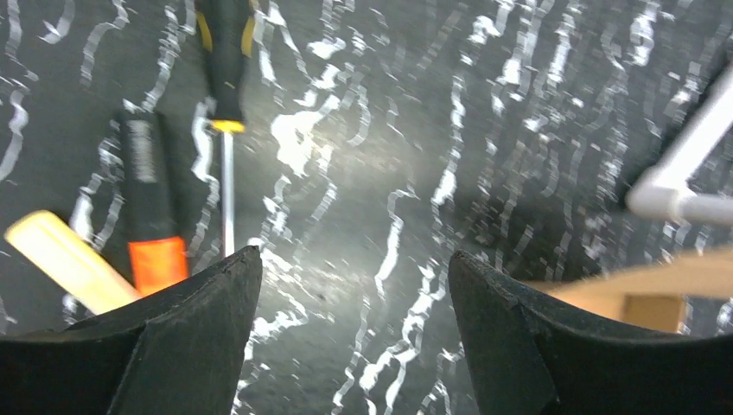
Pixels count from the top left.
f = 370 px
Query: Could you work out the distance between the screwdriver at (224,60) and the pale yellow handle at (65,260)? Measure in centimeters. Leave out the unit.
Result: 13.7
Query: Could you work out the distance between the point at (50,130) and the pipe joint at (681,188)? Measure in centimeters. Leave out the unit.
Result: 47.9
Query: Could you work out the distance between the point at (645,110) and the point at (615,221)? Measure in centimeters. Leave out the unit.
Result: 11.4
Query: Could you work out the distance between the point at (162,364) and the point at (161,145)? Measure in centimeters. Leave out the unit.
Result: 16.8
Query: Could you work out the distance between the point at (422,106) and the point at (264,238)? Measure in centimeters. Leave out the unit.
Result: 14.8
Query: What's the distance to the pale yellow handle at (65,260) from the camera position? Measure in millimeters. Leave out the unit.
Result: 196
